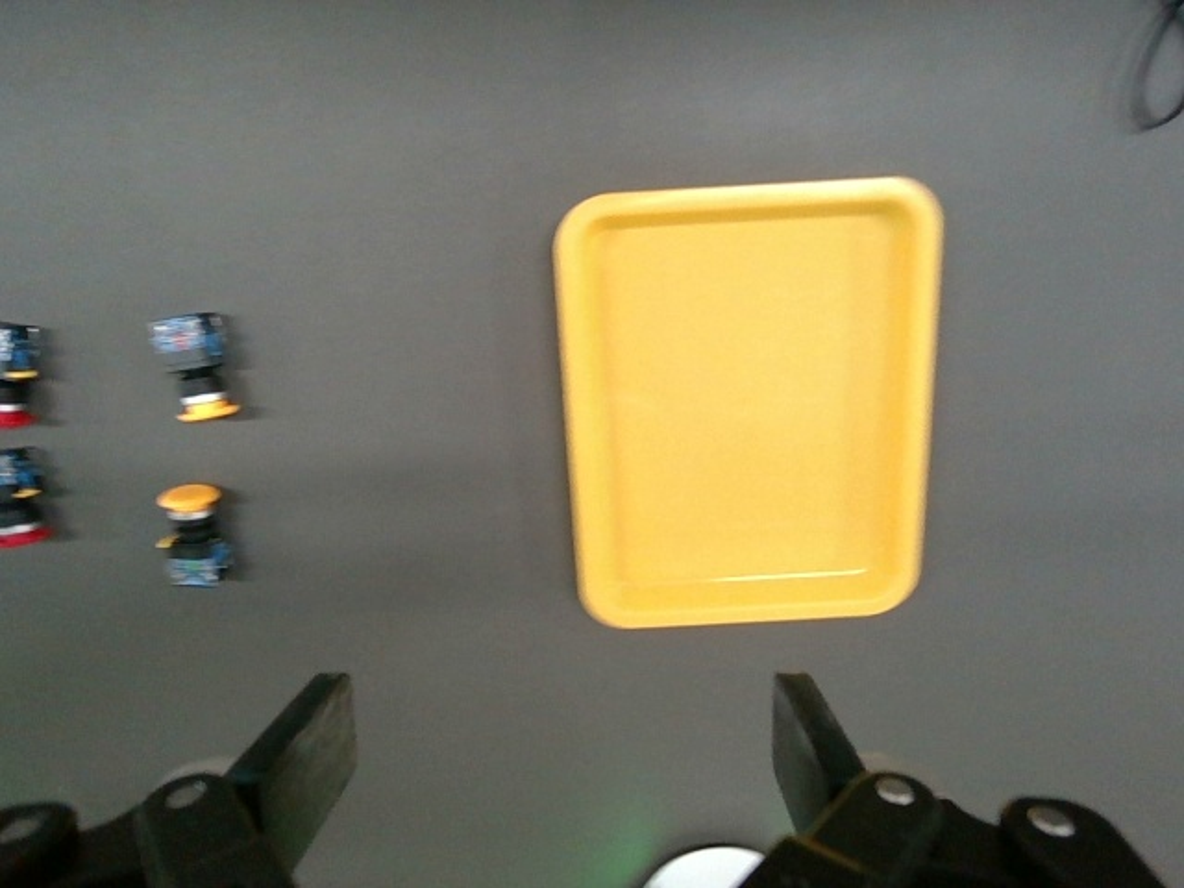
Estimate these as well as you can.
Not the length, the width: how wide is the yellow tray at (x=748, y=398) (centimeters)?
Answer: Around 27.1 cm across.
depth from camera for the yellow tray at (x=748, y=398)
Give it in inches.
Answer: I'd say 21.8 in.
